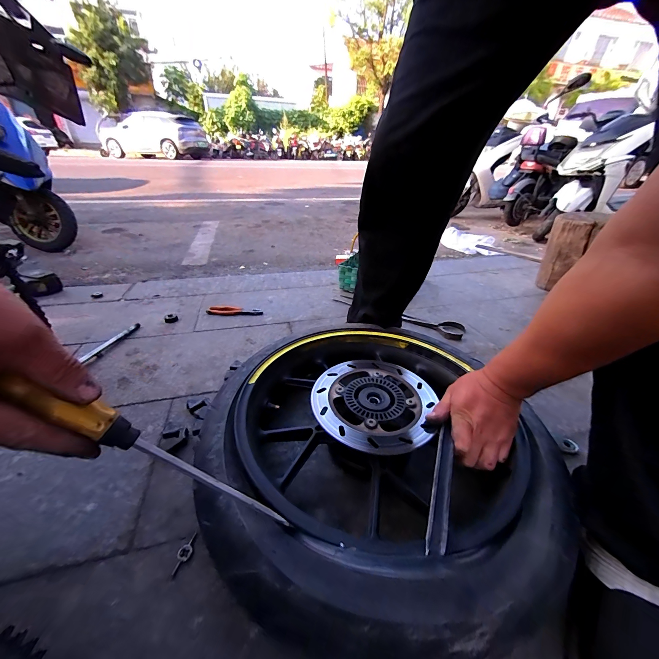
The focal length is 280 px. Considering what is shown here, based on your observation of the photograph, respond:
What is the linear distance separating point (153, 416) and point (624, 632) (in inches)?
30.00

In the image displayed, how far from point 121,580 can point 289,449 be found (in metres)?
0.28

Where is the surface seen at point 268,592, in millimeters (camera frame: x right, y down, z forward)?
(-58, 253, 270)

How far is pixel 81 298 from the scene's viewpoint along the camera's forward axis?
113.1 centimetres

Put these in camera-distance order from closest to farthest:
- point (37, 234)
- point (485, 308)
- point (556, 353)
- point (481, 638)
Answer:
point (481, 638) < point (556, 353) < point (485, 308) < point (37, 234)

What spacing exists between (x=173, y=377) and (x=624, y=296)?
0.81 metres

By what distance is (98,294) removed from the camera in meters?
1.15

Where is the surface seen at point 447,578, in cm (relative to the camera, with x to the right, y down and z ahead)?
(11.0, 23.2, 26.2)

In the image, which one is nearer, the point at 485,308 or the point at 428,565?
the point at 428,565

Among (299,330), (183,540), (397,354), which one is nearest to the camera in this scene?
(183,540)

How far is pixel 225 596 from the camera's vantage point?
35.2 cm

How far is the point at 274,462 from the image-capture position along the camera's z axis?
51.0 centimetres

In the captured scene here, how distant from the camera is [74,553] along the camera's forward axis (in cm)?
39.1

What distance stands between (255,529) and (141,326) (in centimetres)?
86.8

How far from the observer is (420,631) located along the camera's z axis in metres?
0.23

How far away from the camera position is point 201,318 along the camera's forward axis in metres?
0.98

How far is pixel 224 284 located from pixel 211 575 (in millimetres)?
1068

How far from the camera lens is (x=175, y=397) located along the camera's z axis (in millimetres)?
646

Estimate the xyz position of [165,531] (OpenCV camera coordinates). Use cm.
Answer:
(-24.1, 29.8, 41.3)

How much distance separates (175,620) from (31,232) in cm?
273.5

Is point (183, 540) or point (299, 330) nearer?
point (183, 540)

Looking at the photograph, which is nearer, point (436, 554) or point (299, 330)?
point (436, 554)

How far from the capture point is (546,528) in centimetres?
31.1
